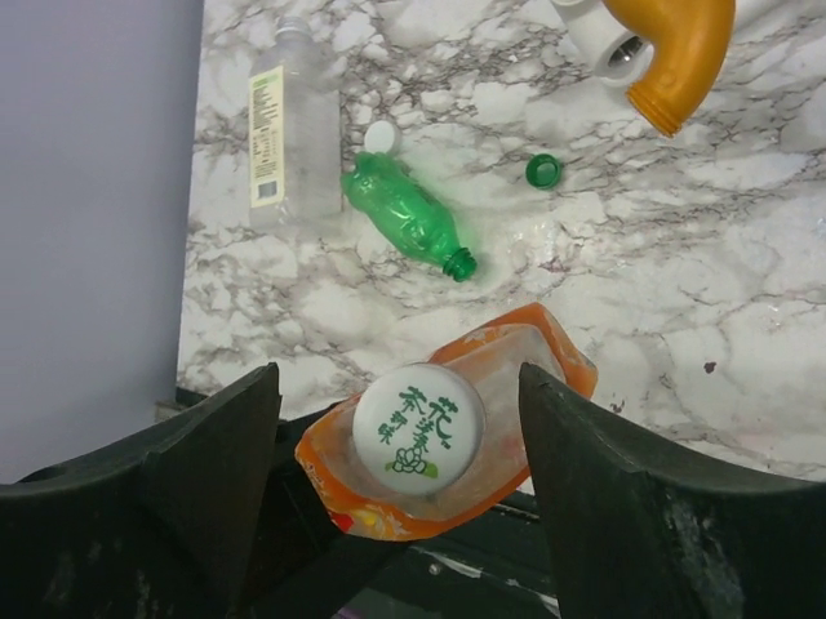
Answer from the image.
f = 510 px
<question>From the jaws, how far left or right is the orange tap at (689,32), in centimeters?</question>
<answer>Right: 8.0cm</answer>
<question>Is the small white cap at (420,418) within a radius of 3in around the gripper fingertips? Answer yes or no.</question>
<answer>Yes</answer>
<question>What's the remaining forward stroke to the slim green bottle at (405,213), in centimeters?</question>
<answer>About 29.1cm</answer>
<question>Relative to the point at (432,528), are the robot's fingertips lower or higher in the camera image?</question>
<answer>Higher</answer>
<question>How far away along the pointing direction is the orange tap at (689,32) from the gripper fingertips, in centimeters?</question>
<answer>About 6.3cm</answer>
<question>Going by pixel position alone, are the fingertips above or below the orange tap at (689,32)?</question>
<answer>Below</answer>
